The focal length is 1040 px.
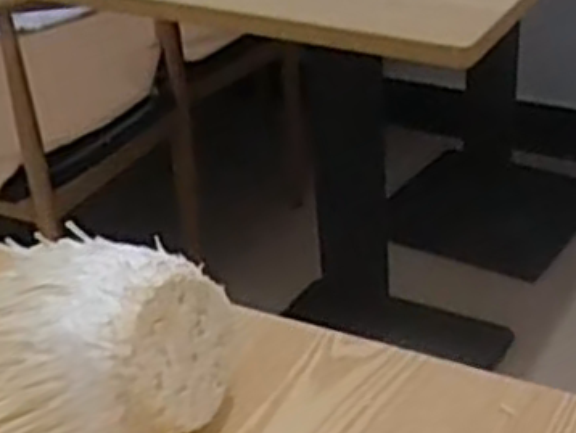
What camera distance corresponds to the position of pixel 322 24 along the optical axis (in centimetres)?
111.5

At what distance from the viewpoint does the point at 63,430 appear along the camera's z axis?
493mm

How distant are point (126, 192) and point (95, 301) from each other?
1.607 meters

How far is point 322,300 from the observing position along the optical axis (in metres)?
1.730

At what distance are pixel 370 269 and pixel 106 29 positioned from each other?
569 millimetres

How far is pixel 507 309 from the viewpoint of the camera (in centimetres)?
204.1

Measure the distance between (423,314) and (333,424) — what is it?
47.44 inches

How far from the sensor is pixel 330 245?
5.571ft

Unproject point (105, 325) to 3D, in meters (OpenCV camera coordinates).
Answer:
(-0.081, 0.049, 0.475)

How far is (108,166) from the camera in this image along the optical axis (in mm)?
1779

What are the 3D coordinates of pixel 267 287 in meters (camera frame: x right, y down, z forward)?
(-0.042, 0.158, 2.327)

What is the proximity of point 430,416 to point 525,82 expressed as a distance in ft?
7.392

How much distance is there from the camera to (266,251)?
2318 mm

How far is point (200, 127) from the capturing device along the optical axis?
226.4 centimetres

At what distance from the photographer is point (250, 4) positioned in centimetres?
118.3

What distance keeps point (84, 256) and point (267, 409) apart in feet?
0.406

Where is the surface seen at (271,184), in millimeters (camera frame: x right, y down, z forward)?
(-34, -70, 2269)
